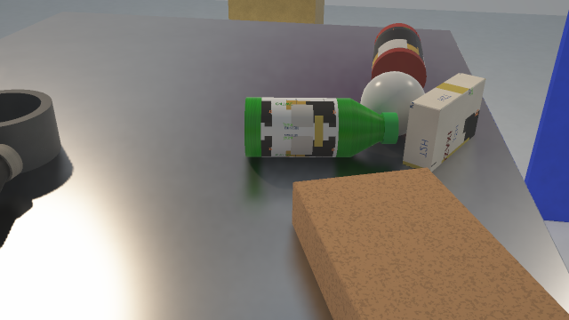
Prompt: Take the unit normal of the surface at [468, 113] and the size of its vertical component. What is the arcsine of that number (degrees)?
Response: 0

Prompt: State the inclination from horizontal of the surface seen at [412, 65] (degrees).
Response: 90

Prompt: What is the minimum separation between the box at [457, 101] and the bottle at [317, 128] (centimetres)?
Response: 0.8

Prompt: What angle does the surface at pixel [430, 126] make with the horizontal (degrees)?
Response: 90

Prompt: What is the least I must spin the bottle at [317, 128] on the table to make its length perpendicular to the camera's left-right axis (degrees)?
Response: 89

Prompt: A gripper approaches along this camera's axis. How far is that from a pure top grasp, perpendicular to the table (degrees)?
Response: 62

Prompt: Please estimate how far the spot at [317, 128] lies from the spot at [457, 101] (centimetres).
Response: 13.1

